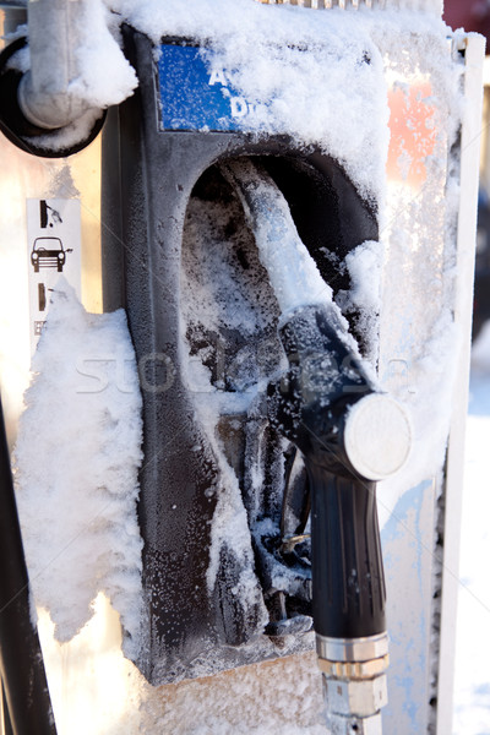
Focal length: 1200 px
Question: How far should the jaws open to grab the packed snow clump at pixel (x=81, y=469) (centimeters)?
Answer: 8.2

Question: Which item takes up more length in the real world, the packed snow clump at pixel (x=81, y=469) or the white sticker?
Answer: packed snow clump

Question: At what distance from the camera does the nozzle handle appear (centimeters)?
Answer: 74.0

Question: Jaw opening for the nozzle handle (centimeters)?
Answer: 4.3

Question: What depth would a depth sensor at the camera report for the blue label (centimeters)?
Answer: 77.0

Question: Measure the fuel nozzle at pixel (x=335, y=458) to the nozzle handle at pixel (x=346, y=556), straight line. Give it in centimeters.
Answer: 6.3

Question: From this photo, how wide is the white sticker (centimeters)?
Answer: 3.5

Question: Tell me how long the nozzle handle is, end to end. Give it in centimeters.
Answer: 10.1

